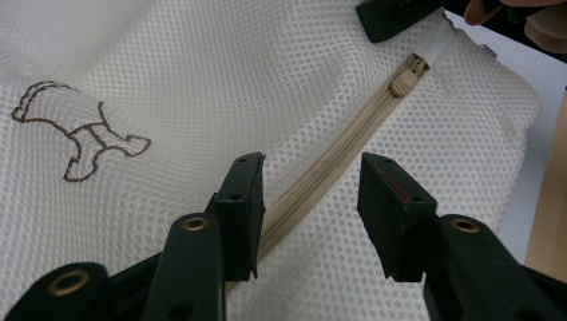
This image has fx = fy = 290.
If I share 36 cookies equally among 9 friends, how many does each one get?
Each friend gets 4 cookies.
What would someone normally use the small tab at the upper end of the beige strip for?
It is normally pulled along the strip to open or close the fastening.
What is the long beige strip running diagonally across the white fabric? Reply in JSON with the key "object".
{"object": "zipper"}
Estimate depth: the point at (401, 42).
Close to 18.1 cm.
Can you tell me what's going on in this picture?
Black gripper jaws are held over a white mesh fabric item with a beige fastening and a dark brown stitched outline, while another dark gripper and part of a hand appear at the top right.
